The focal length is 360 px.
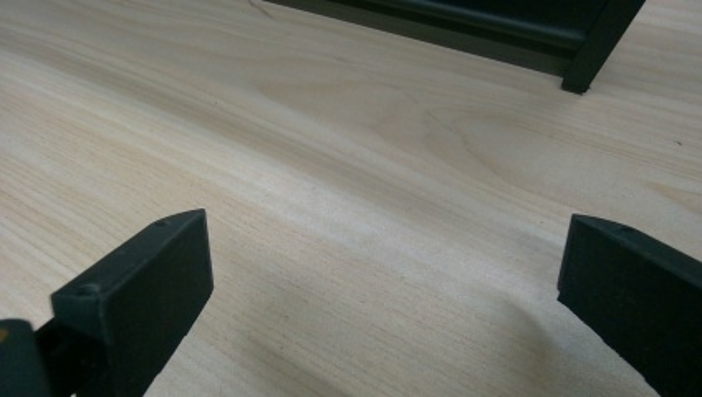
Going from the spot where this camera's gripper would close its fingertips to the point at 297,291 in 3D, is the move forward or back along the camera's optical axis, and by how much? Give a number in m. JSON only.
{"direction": "forward", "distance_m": 0.051}

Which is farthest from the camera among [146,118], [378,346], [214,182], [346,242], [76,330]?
[146,118]

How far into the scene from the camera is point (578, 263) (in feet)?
0.299

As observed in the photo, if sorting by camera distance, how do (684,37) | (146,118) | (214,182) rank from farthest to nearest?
(684,37), (146,118), (214,182)

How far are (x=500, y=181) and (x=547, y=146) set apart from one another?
4.1 centimetres

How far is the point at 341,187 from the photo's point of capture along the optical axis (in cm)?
19.6

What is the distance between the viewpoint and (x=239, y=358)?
14.7 cm

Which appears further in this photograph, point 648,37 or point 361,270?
point 648,37

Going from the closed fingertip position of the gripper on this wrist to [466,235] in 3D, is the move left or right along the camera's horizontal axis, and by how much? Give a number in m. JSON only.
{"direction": "right", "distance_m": 0.048}

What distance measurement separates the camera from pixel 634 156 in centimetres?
20.1

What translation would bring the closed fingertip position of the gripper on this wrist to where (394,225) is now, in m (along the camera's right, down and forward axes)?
(0.013, 0.007, 0.069)

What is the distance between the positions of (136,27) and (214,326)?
27.6 centimetres

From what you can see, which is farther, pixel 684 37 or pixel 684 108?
pixel 684 37

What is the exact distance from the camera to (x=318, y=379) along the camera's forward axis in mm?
141

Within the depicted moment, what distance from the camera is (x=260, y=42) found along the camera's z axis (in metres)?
0.280

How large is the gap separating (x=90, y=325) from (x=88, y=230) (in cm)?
16.4

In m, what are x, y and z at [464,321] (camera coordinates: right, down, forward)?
(0.048, 0.053, 0.152)

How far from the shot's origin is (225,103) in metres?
0.240

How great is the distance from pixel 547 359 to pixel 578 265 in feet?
0.237

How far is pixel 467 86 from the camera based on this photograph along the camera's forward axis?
0.786 ft

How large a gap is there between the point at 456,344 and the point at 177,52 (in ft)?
0.917

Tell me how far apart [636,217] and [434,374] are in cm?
13.1

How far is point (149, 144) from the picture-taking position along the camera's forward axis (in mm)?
221

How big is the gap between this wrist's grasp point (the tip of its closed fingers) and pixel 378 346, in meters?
0.065

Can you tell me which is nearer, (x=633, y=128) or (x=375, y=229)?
(x=375, y=229)

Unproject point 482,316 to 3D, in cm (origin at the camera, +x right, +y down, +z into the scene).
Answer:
(5.6, 5.1, 15.3)

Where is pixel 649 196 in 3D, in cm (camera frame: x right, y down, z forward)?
(15.5, -0.1, 18.5)
